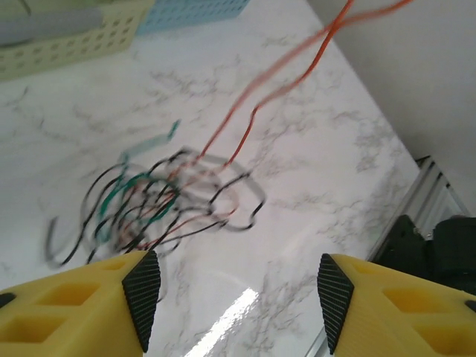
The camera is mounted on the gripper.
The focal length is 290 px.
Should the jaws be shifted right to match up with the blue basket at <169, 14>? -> no
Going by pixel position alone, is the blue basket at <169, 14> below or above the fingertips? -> above
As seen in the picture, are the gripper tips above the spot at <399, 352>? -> yes
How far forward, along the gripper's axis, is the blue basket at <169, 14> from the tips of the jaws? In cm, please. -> roughly 32.3 cm
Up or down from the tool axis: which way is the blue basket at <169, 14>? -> up
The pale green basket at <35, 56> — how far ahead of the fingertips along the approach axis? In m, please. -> roughly 0.200 m
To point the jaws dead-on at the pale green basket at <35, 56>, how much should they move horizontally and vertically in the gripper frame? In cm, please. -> left by 18.2 cm / up by 4.3 cm
